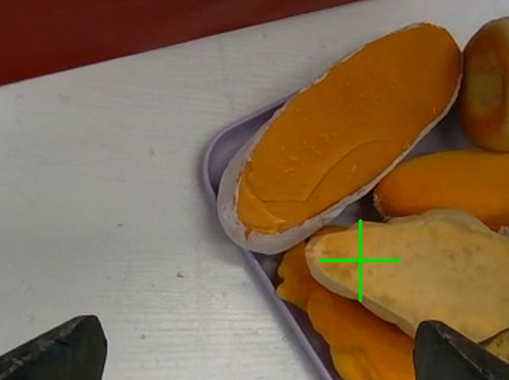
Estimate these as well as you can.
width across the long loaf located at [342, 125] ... 7.1 centimetres
